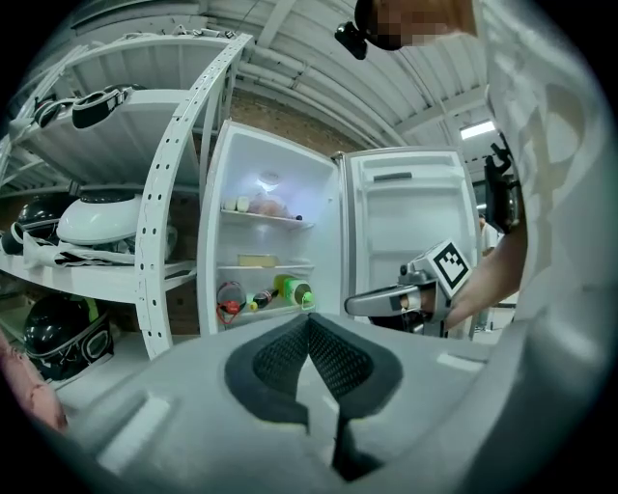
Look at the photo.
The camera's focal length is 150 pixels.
How far off is the surface at (201, 241) from whoever took this picture? Answer: 31.0 centimeters
The surface at (407, 320) nearer to the lens than the tan lidded container located at (256, 260)? Answer: yes
What's the range from the camera to the surface at (417, 187)? Answer: 39.8 centimeters
At what distance from the camera does the surface at (406, 200) appear? Answer: 42.6 centimeters
The surface at (210, 197): more than 50 centimeters from the lens or not? Answer: no
Report the depth value at the surface at (186, 335). Answer: 62.7 centimeters
